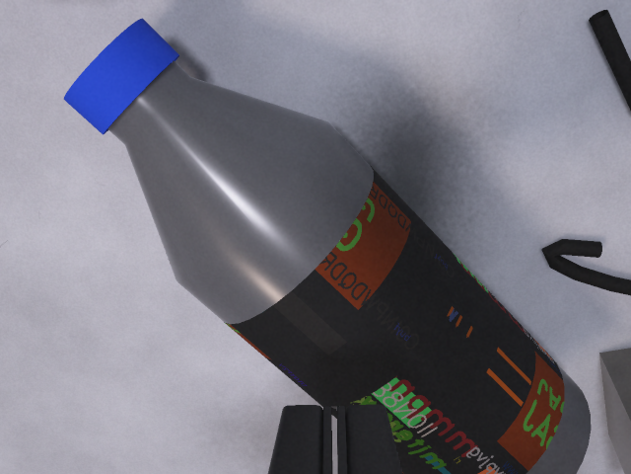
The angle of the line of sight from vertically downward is 30 degrees.
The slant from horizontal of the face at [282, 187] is 49 degrees.
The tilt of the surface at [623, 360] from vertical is 0 degrees.
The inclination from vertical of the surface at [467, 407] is 66 degrees.
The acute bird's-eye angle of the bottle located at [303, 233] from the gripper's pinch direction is 48 degrees.
